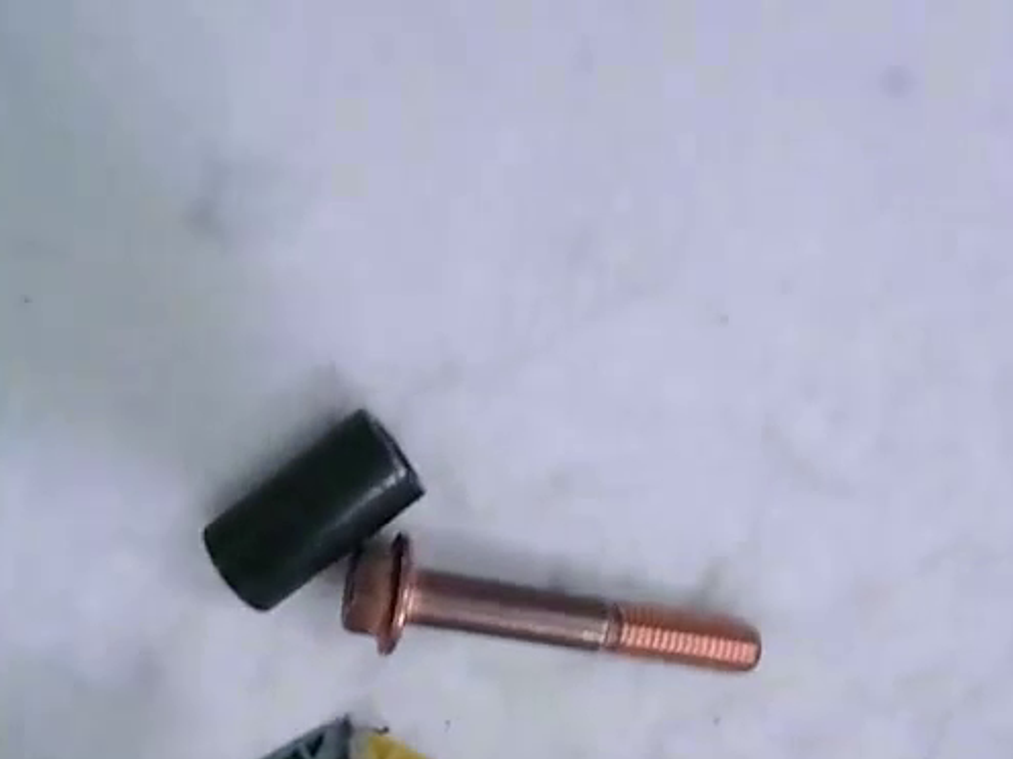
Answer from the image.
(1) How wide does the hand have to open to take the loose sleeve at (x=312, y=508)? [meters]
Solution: 0.017 meters
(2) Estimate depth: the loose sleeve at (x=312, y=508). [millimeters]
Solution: 133 millimeters
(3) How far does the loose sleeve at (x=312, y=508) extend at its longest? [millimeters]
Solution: 33 millimeters
